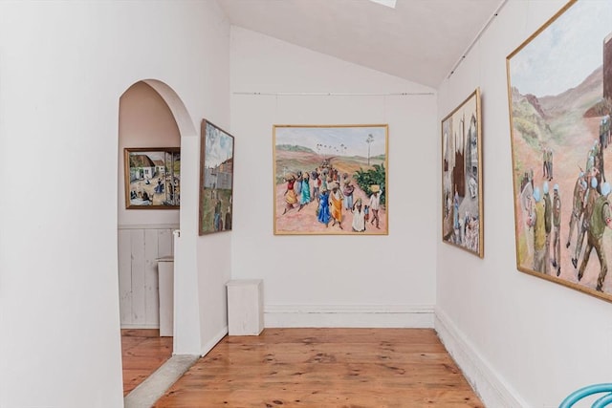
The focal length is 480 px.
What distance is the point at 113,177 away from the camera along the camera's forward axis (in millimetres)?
2514

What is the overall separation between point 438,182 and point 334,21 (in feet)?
6.31

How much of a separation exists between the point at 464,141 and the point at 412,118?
1.50 metres

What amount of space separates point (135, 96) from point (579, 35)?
4193 mm

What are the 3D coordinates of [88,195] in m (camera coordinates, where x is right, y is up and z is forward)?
(-1.03, 0.04, 2.28)

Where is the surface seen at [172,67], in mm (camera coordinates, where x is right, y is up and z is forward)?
(-941, 964, 3398)

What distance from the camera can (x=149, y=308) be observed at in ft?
16.1

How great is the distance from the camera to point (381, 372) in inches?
144

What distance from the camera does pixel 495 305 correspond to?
296cm

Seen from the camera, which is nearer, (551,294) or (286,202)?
(551,294)

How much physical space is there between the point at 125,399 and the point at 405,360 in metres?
2.14

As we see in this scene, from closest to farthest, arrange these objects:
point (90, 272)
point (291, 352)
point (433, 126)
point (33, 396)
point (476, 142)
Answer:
point (33, 396) < point (90, 272) < point (476, 142) < point (291, 352) < point (433, 126)

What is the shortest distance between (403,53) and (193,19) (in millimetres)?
1834

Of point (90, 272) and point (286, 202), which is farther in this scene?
point (286, 202)

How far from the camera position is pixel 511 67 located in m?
2.54

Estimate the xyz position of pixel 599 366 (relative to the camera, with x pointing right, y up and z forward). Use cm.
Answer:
(107, -60, 177)

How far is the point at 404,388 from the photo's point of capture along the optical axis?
3332 mm

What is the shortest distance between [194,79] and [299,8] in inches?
43.2

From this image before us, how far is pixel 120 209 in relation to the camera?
16.4 ft

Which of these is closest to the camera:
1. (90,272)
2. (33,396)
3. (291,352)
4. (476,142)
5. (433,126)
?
(33,396)

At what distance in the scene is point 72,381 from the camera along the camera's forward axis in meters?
2.12

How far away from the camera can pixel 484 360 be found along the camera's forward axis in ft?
10.3
